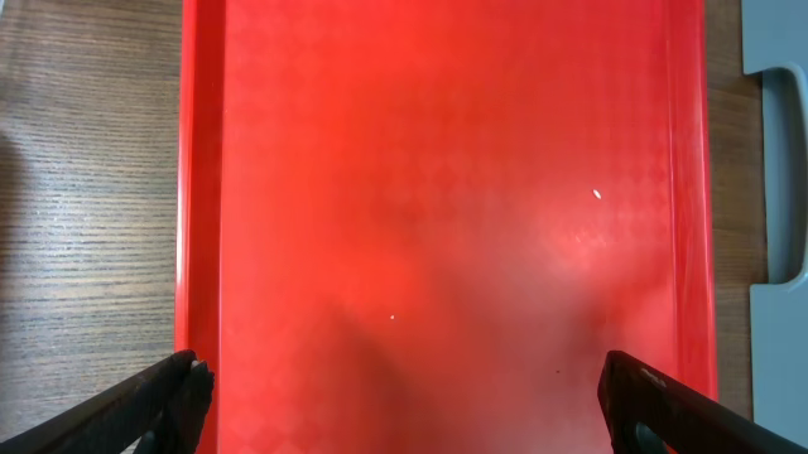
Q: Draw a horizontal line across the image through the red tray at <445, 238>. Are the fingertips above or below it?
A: below
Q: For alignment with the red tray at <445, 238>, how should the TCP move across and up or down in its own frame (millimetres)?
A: 22 to the right; 27 down
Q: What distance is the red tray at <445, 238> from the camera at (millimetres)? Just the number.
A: 213
